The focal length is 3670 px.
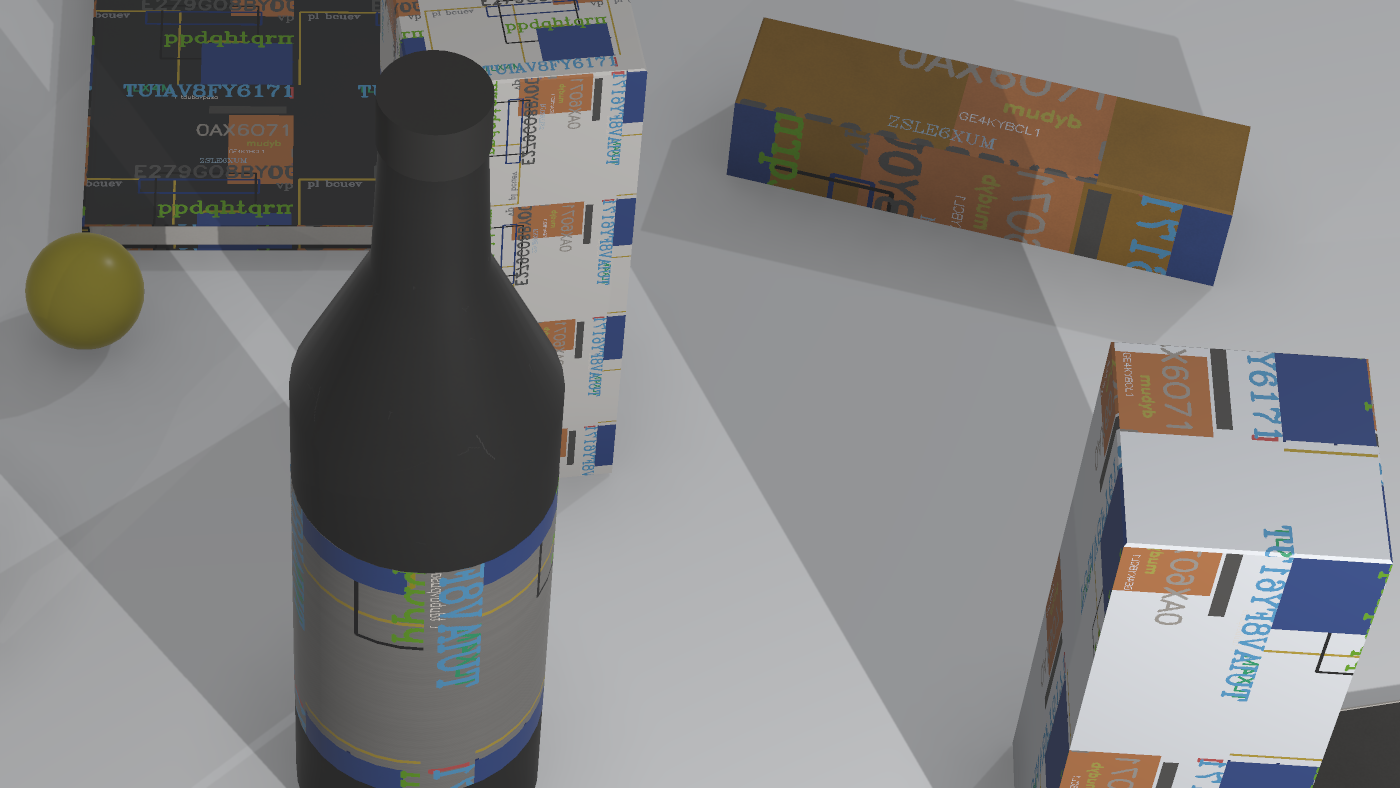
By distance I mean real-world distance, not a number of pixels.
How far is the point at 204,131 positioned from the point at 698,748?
0.303 m

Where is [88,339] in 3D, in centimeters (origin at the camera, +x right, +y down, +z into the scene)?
(-20.5, -1.8, 123.3)

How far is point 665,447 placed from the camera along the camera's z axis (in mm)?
1245

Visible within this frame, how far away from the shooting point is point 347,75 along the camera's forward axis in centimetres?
132.7

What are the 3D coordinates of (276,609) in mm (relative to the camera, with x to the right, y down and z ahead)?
(-137, 70, 1190)

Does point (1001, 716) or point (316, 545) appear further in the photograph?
point (1001, 716)

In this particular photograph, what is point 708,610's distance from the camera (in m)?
1.203

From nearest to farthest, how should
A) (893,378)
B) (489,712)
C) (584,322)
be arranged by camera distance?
(489,712), (584,322), (893,378)

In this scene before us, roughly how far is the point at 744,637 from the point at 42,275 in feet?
0.869

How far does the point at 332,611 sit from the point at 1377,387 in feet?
1.387

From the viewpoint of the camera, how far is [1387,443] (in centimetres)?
127.0

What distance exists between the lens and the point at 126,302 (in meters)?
1.233

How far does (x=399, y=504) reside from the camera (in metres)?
0.994

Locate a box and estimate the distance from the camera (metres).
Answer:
(1209, 574), 0.988 metres

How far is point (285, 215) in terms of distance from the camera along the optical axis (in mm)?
1282

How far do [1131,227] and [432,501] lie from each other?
1.276 feet

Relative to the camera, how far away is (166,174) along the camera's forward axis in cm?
129.0
